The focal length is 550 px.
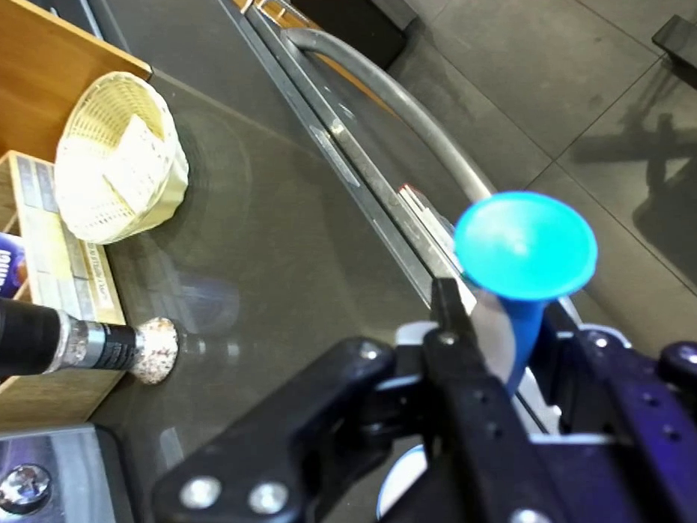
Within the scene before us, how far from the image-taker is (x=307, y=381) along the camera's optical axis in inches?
4.31

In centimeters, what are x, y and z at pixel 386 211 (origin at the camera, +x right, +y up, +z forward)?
(3.1, 4.0, 44.4)

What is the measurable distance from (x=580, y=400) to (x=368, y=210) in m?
0.30

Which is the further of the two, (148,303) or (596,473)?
(148,303)

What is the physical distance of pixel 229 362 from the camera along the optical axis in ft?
1.52

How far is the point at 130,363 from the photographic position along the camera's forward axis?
493 mm

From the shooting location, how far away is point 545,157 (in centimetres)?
124.6

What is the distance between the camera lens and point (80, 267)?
1.924ft

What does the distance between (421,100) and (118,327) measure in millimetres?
1190

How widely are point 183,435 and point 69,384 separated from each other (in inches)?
5.07

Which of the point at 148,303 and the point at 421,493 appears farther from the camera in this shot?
the point at 148,303

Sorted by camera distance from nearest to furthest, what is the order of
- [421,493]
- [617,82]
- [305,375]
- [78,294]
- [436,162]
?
[421,493] < [305,375] < [436,162] < [78,294] < [617,82]

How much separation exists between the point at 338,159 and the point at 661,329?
864 mm

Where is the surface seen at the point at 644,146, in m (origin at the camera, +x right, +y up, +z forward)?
(0.626, 0.244, 1.114)

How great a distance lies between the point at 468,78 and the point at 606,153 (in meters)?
0.44

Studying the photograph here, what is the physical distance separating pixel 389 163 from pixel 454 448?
0.43 meters

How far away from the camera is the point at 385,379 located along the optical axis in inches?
4.60

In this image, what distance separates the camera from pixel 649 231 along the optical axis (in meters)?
1.07

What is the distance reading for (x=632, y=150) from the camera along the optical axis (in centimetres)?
112.8

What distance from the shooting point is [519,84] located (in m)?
1.33

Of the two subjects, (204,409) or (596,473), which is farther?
(204,409)

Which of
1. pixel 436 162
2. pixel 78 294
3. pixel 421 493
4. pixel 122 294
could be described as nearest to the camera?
pixel 421 493

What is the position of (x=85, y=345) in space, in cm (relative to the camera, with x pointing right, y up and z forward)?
(-20.9, -6.7, 46.0)
